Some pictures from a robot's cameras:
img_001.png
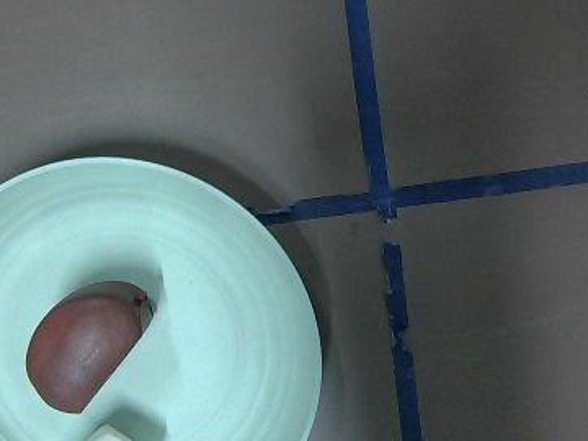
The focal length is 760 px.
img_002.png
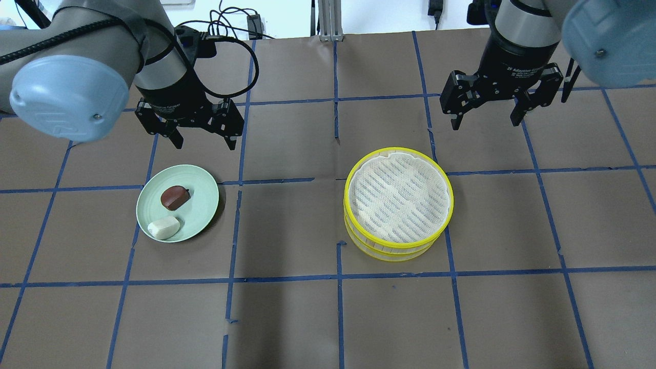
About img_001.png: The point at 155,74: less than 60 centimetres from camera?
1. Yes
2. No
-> 1
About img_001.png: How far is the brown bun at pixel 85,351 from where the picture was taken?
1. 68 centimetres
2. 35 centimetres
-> 2
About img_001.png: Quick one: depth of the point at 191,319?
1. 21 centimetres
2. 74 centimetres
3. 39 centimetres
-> 3
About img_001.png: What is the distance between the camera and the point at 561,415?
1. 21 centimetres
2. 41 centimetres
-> 2
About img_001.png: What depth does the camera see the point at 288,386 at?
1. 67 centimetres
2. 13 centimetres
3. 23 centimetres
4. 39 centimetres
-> 4
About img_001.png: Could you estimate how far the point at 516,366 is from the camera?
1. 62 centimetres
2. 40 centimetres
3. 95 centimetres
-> 2
